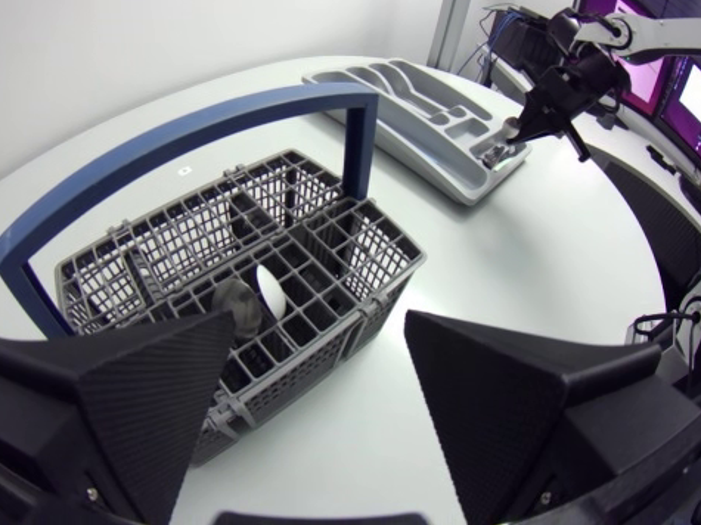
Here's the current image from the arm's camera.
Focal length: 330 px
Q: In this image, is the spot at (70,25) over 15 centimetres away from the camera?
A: Yep
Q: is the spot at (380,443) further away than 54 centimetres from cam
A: Nope
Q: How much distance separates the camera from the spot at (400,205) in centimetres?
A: Around 42.4 centimetres
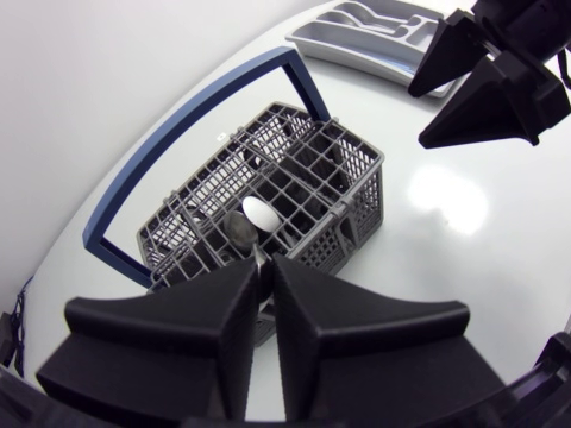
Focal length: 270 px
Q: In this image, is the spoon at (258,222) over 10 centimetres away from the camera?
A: Yep
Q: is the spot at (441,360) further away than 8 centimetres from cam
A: Nope
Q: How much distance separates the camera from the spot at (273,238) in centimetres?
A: Around 19.9 centimetres
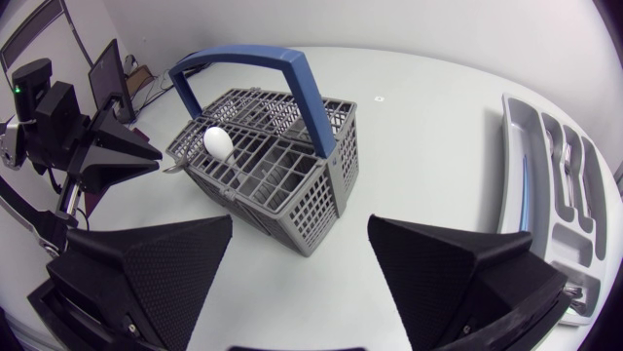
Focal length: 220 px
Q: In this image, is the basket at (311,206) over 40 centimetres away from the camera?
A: Nope
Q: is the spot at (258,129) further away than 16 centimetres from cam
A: Yep
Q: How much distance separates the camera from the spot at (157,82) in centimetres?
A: Around 110.4 centimetres
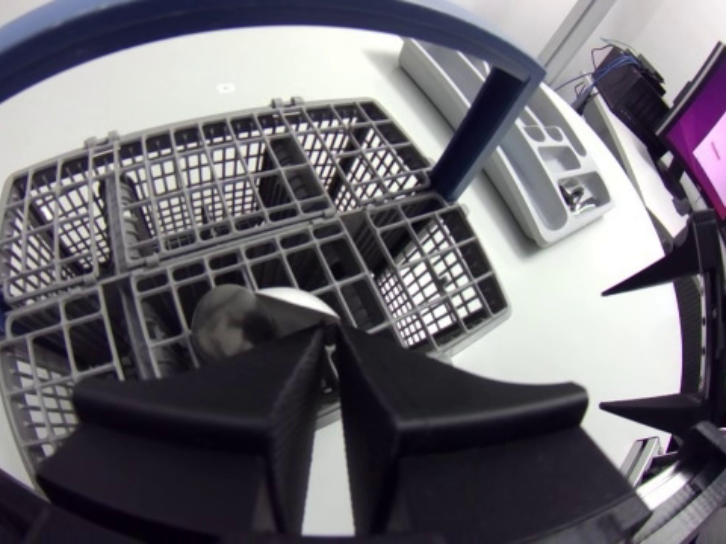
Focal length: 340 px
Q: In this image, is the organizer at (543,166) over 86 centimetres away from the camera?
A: Nope
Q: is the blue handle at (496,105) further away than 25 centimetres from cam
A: Nope
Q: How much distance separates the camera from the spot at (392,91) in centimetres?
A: Around 40.8 centimetres
